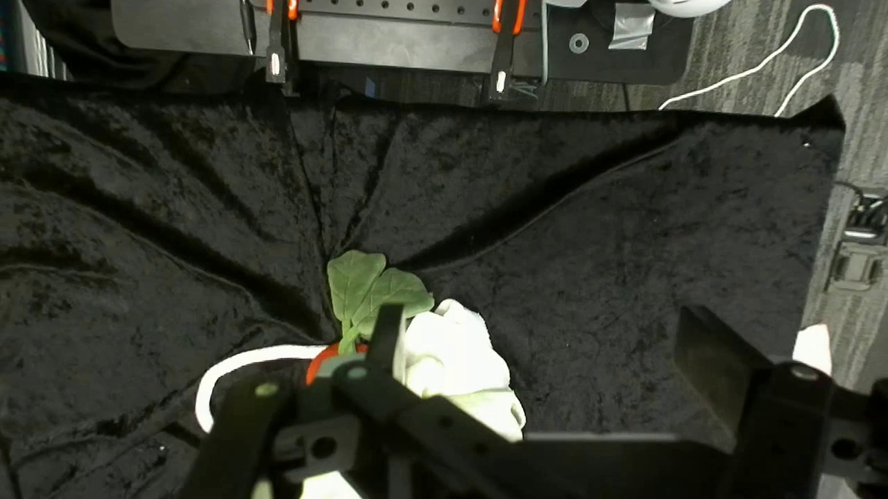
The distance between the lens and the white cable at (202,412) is 58.7 cm.
